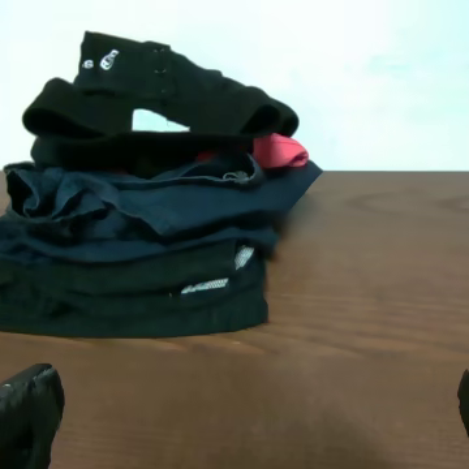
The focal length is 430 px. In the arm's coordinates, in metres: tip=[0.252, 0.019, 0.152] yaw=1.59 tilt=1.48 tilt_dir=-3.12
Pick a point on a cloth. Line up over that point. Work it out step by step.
Cloth: pixel (134, 77)
Spot straight below the gripper: below the picture
Error right in the picture ≈ -0.128 m
Error up in the picture ≈ 0.369 m
Picture right, in the arm's axes = (cos(yaw), sin(yaw)) = (cos(1.59), sin(1.59)) = (-0.019, 1.000)
Picture up, in the arm's axes = (-sin(yaw), cos(yaw)) = (-1.000, -0.019)
Move = error right × picture right + error up × picture up = -0.128 × (-0.019, 1.000) + 0.369 × (-1.000, -0.019) = (-0.367, -0.135) m
Goal = tip + move = (0.252, 0.019) + (-0.367, -0.135) = (-0.115, -0.116) m
Length of the move = √((-0.367)² + (-0.135)²) = 0.391 m
Lined up before the move (within 0.02 m)? 0.391 ≥ 0.02, so no
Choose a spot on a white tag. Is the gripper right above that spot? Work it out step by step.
White tag: pixel (149, 123)
Spot straight below the gripper: below the picture
Error right in the picture ≈ -0.096 m
Error up in the picture ≈ 0.282 m
Picture right, in the arm's axes = (cos(yaw), sin(yaw)) = (cos(1.59), sin(1.59)) = (-0.019, 1.000)
Picture up, in the arm's axes = (-sin(yaw), cos(yaw)) = (-1.000, -0.019)
Move = error right × picture right + error up × picture up = -0.096 × (-0.019, 1.000) + 0.282 × (-1.000, -0.019) = (-0.280, -0.101) m
Goal = tip + move = (0.252, 0.019) + (-0.280, -0.101) = (-0.028, -0.082) m
Length of the move = √((-0.280)² + (-0.101)²) = 0.298 m
Lined up (within 0.02 m)? 0.298 ≥ 0.02, so no
